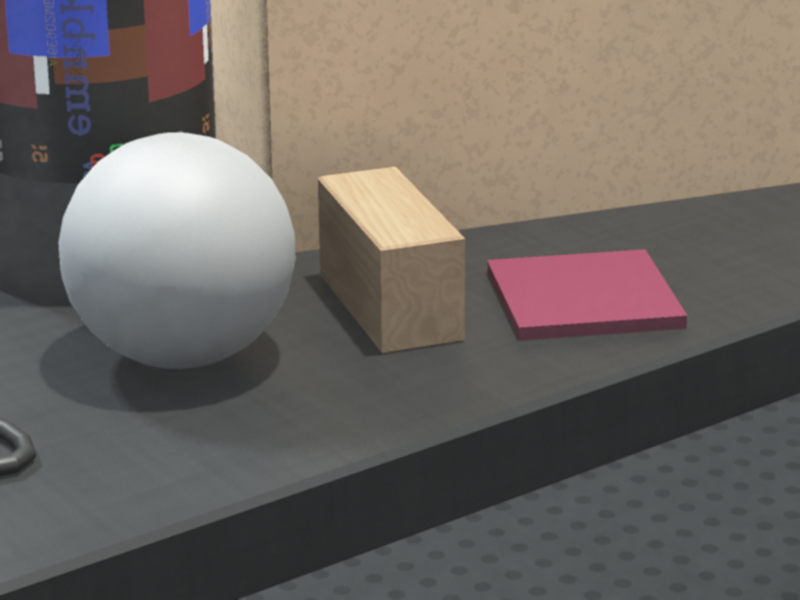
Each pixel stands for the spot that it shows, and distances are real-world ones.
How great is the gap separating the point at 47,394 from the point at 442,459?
0.373 feet

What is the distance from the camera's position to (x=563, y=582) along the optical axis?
188.4 cm

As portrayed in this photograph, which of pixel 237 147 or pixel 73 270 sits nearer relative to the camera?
pixel 73 270

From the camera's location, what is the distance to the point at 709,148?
0.79 meters

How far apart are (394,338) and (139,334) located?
7.8 cm

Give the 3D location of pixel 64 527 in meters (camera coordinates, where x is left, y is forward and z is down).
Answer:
(0.084, 0.596, 0.057)

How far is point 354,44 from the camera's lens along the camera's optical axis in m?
0.73

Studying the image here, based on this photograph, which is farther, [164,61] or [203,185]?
[164,61]

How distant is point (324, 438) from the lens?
0.64 metres

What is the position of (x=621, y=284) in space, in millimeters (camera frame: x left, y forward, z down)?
(-67, 720, -5)

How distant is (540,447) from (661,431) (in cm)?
4.6

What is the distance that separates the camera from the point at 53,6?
680 mm

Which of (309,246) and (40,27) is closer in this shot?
(40,27)

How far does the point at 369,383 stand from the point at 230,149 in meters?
0.08

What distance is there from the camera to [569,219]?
2.558 feet

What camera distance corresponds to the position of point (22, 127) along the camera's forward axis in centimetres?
69.9

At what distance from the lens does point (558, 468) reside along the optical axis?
671 millimetres
